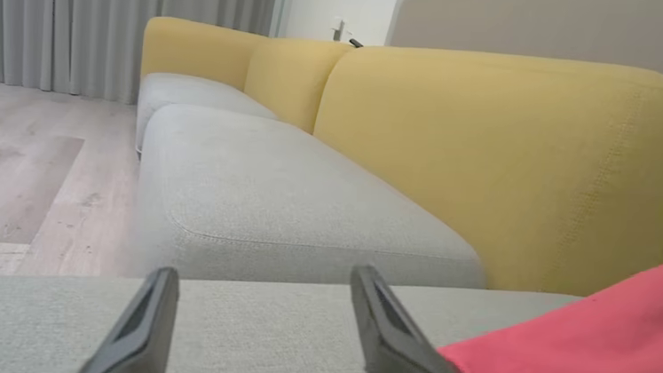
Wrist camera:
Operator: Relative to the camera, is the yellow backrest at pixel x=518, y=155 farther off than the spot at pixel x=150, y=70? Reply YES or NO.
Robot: NO
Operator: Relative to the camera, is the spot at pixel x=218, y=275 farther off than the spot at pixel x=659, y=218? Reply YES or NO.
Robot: NO
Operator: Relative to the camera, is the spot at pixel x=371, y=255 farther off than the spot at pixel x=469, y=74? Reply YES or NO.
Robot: NO
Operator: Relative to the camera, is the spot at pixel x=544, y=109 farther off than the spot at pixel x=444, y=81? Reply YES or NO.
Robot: NO
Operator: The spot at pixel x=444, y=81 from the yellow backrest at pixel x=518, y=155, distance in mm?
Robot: 315 millimeters
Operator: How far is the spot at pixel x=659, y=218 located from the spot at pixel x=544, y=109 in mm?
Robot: 248 millimeters
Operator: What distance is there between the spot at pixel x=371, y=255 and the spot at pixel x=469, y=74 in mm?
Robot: 551 millimeters
